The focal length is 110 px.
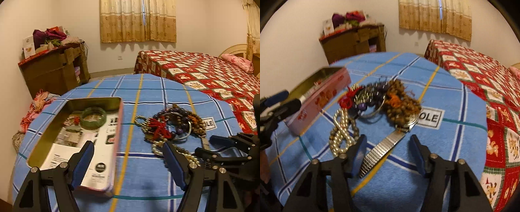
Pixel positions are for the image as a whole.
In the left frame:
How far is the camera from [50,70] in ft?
2.96

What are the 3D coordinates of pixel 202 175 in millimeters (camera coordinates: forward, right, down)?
(54, 51, 47)

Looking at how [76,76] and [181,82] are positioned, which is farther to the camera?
[76,76]

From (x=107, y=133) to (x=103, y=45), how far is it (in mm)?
2101

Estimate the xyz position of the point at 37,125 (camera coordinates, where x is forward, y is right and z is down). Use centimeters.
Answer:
(23.2, -25.8, 5.0)

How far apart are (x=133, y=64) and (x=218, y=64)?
5.325ft

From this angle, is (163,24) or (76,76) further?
(163,24)

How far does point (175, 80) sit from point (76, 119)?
0.50 m

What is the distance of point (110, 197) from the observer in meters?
0.12

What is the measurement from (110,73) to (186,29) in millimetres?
1938

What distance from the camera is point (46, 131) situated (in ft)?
0.56

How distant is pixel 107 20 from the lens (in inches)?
61.27

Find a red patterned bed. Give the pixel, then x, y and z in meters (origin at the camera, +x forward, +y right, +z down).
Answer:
(199, 73), at (0.529, 0.395, -0.193)

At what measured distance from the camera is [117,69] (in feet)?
7.24

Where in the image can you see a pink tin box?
(116, 133)

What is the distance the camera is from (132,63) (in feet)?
7.17

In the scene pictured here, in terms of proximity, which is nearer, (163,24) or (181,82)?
(181,82)

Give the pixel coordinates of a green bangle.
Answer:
[94,117]

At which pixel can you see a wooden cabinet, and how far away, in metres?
(54, 73), 0.930 metres

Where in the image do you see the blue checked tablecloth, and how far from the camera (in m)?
[145,169], 0.156 m

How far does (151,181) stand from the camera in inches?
5.43

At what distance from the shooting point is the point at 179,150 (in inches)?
6.83
